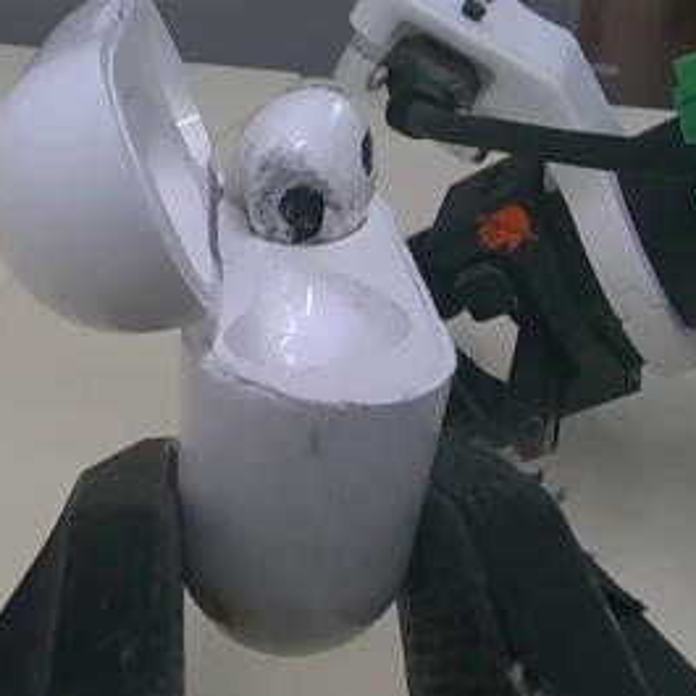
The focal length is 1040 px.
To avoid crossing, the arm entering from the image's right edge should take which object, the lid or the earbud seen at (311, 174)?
the earbud
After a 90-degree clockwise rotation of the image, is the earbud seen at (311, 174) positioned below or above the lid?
below
